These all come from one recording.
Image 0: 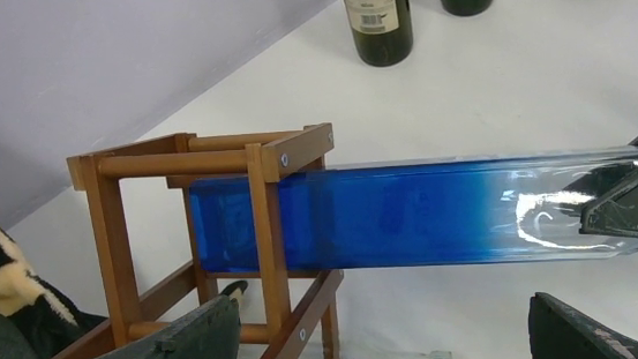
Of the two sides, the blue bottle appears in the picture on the right.
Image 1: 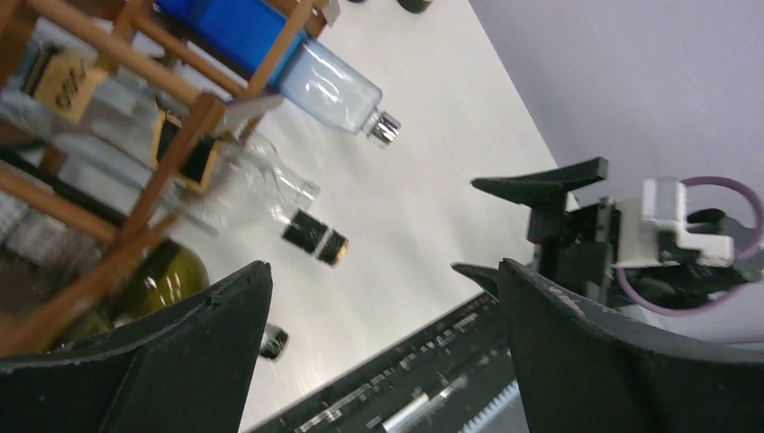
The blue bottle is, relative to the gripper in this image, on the left.
